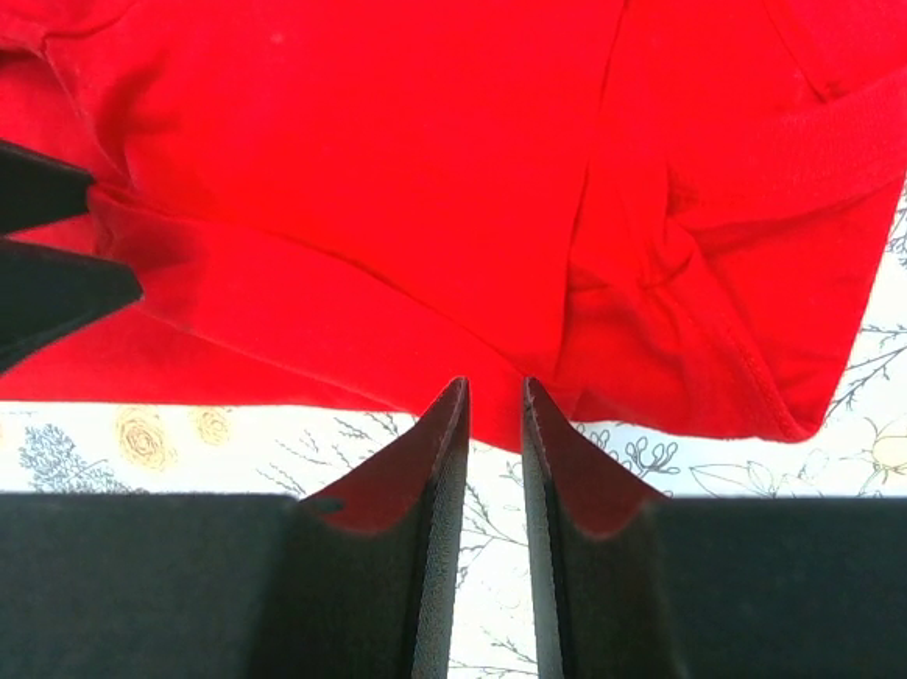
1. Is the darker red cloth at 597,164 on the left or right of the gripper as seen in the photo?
right
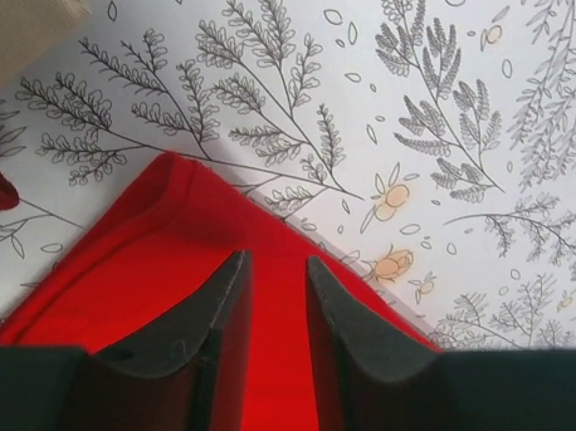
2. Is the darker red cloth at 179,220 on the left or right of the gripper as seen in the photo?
left
